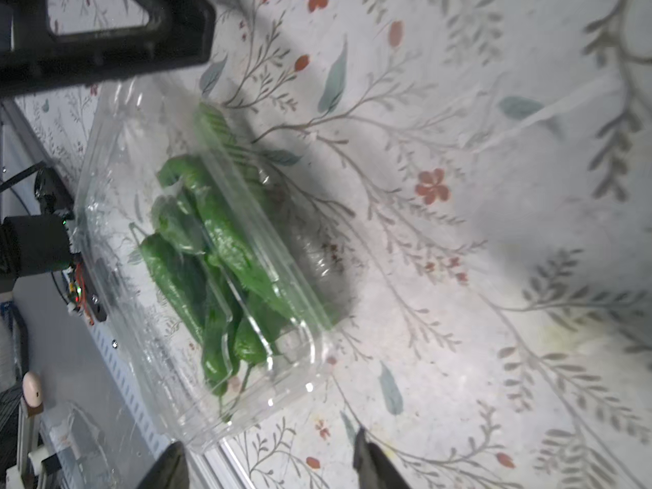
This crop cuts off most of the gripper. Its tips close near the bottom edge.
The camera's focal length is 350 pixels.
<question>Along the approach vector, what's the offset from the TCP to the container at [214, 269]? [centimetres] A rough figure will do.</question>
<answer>12 centimetres from the fingertips.</answer>
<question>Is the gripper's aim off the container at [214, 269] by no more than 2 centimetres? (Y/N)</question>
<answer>N</answer>
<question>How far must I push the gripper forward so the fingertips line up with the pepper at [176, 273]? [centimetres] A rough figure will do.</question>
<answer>Around 13 centimetres forward.</answer>
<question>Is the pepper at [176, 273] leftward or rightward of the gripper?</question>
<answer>Left, no doubt.</answer>
